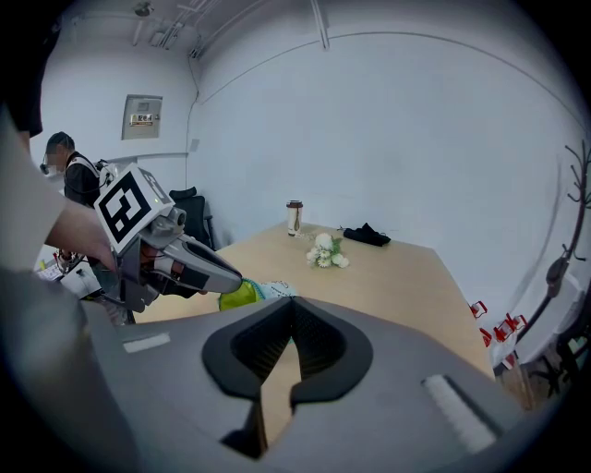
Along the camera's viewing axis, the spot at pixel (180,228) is 0.159 meters out.
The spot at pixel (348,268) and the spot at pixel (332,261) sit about 0.068 meters from each other.
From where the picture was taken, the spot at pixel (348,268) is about 0.502 meters away.
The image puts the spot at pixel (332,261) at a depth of 0.503 meters.
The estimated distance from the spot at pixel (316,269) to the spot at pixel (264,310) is 0.430 meters.
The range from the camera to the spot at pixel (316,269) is 0.497 meters.
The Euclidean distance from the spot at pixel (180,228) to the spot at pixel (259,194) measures 1.058 meters.
